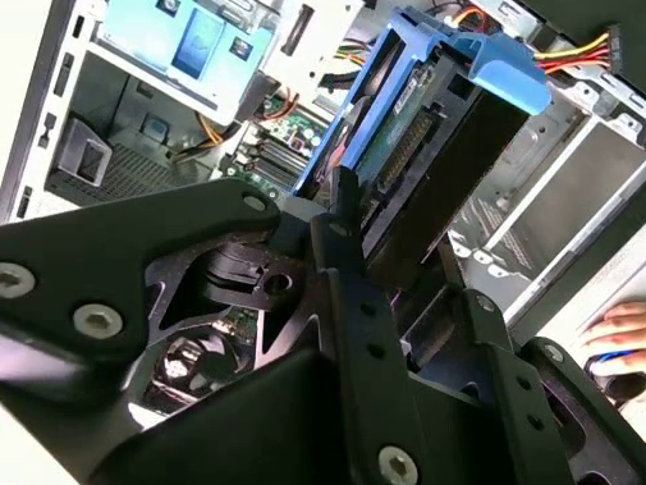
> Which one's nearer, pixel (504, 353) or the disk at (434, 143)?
Pixel (504, 353) is the nearer one.
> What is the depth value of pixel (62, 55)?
About 29.0 centimetres from the camera.
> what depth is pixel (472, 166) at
About 12.1 centimetres.
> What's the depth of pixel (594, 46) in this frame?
Looks like 25.6 centimetres.
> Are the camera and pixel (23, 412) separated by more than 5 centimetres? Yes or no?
Yes.
